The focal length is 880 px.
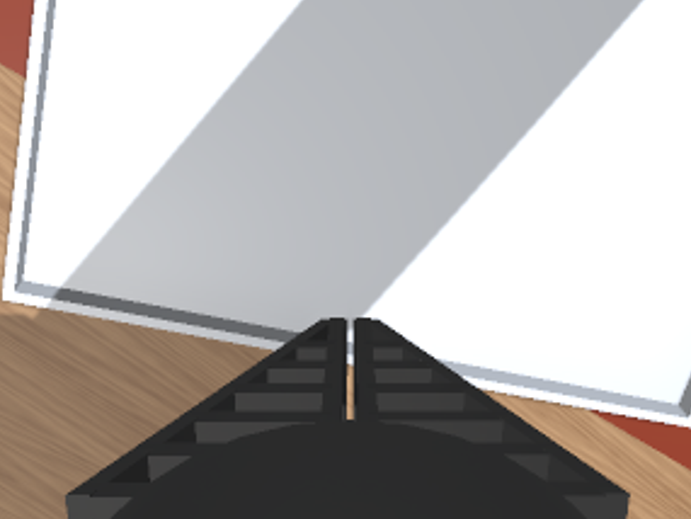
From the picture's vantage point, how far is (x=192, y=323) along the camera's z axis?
0.357 metres

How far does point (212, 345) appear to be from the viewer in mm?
377

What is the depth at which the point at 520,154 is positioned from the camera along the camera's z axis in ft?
1.135

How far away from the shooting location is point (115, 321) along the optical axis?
14.58 inches

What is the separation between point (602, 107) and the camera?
13.39 inches
